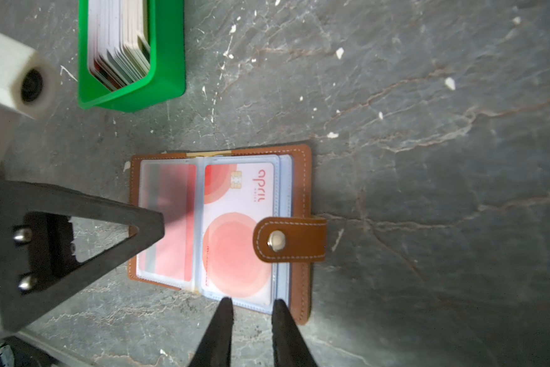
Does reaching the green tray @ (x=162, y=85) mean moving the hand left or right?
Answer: Left.
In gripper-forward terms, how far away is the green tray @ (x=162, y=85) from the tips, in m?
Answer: 0.115 meters.
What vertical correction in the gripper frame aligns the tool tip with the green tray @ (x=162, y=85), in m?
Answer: Up: 0.080 meters.
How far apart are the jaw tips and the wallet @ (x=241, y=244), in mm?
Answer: 52 millimeters.
